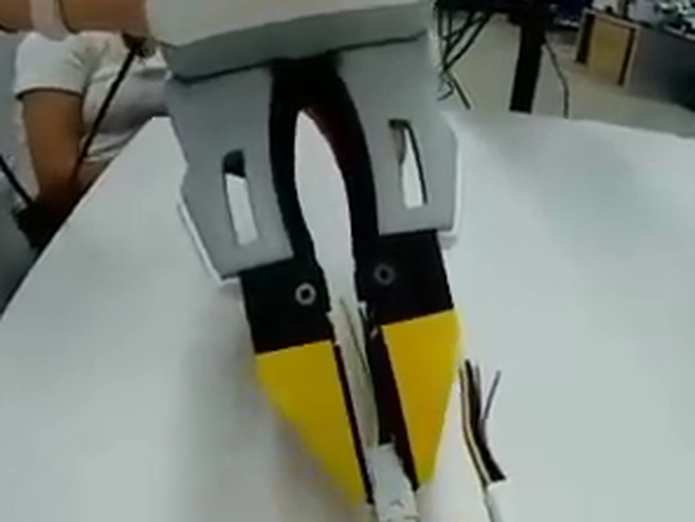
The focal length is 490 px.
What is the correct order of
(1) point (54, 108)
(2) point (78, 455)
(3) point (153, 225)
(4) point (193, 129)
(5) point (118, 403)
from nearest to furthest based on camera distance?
(4) point (193, 129), (2) point (78, 455), (5) point (118, 403), (3) point (153, 225), (1) point (54, 108)

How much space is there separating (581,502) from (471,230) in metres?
0.193

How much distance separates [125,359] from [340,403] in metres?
0.141

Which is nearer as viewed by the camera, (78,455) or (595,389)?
(78,455)

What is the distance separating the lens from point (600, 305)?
0.818 ft

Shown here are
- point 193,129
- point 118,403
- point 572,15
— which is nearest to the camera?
point 193,129

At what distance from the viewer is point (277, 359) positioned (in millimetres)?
122

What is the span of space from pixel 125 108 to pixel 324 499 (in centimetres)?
68.9

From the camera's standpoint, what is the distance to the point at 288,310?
0.124m

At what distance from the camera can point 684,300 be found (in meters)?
0.254

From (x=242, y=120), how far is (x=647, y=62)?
203.09 inches

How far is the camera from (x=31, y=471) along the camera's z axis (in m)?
0.160

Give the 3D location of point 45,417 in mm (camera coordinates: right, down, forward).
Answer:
(-138, 65, 184)

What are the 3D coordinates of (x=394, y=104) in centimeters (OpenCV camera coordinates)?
(1.2, -4.4, 13.4)

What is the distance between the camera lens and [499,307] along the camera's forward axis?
247mm

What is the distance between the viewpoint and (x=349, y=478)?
12.1cm

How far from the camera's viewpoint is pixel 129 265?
0.279m

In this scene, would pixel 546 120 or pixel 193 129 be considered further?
pixel 546 120

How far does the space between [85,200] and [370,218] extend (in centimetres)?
31.4

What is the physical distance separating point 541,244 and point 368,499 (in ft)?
0.743

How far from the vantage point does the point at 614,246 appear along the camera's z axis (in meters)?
0.301

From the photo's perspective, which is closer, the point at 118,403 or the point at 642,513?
the point at 642,513

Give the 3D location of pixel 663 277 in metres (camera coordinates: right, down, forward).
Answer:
(0.204, 0.006, 0.274)
